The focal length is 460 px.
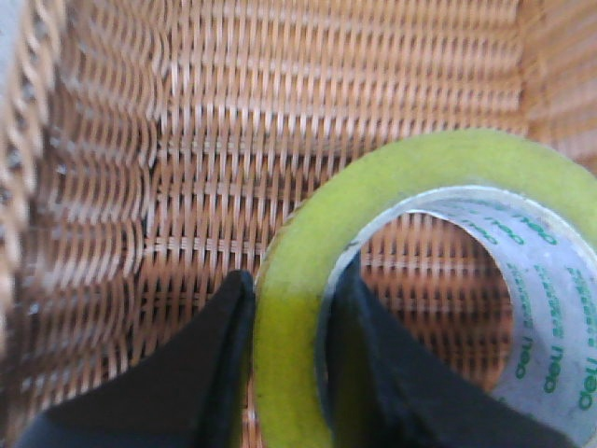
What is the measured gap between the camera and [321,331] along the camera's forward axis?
11.3 centimetres

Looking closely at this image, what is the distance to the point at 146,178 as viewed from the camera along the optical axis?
19.6 cm

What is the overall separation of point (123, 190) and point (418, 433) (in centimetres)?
15.5

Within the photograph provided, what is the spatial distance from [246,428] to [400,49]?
183 mm

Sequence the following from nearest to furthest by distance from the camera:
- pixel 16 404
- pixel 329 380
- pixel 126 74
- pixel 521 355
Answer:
pixel 329 380, pixel 16 404, pixel 521 355, pixel 126 74

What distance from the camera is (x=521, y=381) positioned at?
158 millimetres

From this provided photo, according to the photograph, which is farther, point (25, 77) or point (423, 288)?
point (423, 288)

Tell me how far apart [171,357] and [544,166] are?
0.333 feet

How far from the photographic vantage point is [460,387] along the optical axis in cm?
7.4

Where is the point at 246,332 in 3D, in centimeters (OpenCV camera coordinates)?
(-1.2, 2.9, 10.4)

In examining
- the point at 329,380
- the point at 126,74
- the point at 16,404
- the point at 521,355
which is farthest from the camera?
the point at 126,74

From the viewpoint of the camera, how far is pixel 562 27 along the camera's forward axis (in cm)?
20.9

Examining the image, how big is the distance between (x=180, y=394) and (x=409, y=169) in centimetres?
7.7

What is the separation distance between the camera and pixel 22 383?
0.464 ft

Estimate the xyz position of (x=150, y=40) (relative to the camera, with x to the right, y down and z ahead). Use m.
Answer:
(-0.067, -0.073, 0.206)

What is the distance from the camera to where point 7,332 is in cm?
13.6

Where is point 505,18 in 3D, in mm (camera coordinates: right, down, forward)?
(104, -93, 232)

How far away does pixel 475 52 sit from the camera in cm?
22.8

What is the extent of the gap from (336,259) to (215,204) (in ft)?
0.321

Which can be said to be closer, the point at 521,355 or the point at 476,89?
the point at 521,355

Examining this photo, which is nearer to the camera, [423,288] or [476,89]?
[423,288]

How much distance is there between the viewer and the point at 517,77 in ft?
0.736

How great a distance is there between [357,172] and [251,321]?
0.149 feet
